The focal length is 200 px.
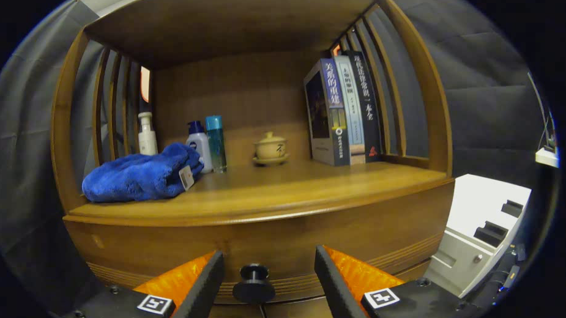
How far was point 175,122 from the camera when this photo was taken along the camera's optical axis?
509 millimetres

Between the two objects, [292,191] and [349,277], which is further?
[292,191]

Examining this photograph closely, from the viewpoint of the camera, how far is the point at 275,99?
0.541 metres

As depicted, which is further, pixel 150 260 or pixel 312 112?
pixel 312 112

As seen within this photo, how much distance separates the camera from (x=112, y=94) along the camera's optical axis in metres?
0.280

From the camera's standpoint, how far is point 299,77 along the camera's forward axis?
54.5 cm

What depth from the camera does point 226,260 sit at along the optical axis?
0.182 m

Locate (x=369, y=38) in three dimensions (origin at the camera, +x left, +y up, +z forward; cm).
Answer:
(-18.8, 29.4, 31.9)

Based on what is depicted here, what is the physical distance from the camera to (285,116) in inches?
21.58

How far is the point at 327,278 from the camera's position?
0.346 feet

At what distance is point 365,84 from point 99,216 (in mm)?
522

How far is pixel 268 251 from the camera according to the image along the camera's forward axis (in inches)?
7.38

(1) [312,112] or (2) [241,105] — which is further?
(2) [241,105]

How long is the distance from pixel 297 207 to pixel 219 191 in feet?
0.415

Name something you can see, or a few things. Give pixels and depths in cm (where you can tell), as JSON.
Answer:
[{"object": "blue towel", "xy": [141, 176], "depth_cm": 21.0}, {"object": "drawer knob", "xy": [253, 284]}, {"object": "countertop", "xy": [298, 186], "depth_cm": 25.6}]

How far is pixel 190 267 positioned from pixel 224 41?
1.789 ft

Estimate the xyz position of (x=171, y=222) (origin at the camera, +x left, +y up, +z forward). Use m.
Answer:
(0.114, -0.075, 0.174)

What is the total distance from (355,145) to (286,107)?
0.253 metres
